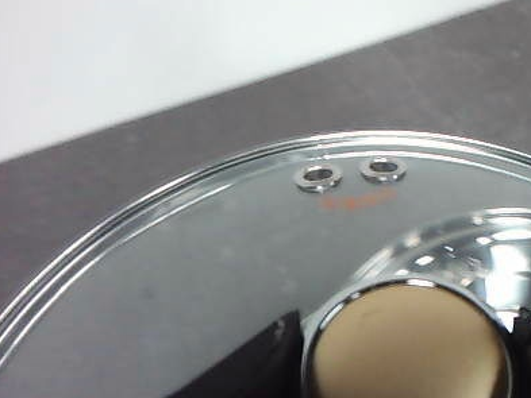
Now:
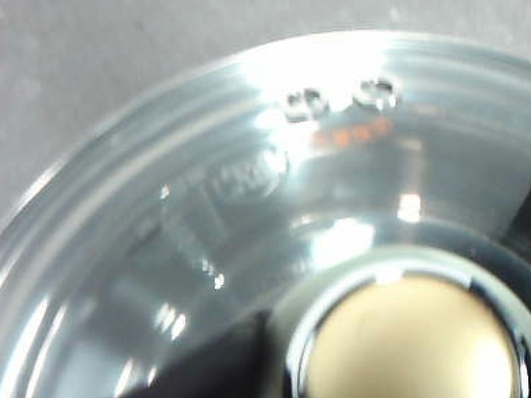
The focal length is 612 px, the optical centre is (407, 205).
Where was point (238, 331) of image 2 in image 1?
on the gripper
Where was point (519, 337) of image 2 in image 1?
moved
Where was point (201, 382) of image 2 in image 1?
on the gripper
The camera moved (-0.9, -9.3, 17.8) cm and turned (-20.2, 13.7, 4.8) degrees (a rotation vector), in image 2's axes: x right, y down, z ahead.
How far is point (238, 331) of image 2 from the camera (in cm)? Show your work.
Match in image 1: it moves with the camera, so can't triangulate
Depth by eye ≈ 11.9 cm
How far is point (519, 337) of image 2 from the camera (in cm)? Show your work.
Match in image 1: it moved, so can't triangulate
Depth by eye ≈ 11.6 cm
